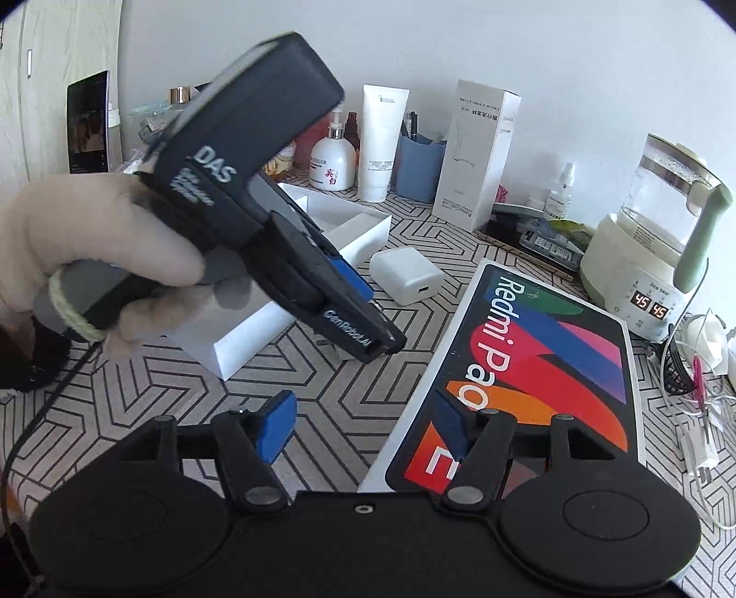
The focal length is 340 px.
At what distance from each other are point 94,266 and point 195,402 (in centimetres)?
12.1

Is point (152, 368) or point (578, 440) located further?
point (152, 368)

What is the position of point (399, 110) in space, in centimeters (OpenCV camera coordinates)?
(5.2, -30.2, 42.8)

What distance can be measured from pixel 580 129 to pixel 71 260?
23.95 inches

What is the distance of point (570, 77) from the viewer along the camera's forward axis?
13.80 inches

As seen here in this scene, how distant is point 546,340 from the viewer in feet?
0.796

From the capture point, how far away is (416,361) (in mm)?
267

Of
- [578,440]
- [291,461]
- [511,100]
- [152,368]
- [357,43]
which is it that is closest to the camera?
[578,440]

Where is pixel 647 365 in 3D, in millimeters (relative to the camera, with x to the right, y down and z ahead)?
(327, 53, 290)

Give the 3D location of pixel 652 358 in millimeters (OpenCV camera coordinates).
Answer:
(330, 44, 284)

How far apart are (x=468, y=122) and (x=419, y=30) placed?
0.737ft

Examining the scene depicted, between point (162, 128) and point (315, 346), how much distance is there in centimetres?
65.5

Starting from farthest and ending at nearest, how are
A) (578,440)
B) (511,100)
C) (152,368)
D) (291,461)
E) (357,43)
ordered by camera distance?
(357,43), (511,100), (152,368), (291,461), (578,440)

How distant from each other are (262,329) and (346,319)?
0.419 feet

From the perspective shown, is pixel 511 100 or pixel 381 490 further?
pixel 511 100

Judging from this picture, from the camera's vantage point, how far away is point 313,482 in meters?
0.183

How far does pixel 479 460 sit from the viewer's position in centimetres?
6.7

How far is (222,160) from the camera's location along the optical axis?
3.90 inches

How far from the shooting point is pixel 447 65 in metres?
0.431

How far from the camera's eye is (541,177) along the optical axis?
0.465 m

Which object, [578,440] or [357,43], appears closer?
[578,440]

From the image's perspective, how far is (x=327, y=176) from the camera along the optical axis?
19.93 inches

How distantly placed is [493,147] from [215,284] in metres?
0.383
